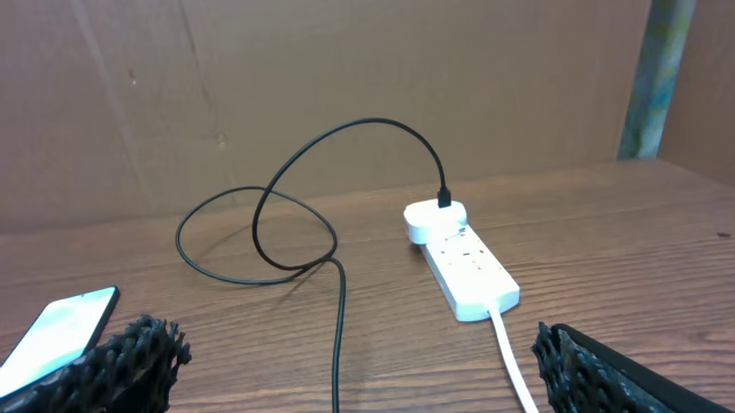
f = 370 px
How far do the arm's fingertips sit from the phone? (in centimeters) ~42.4 centimetres
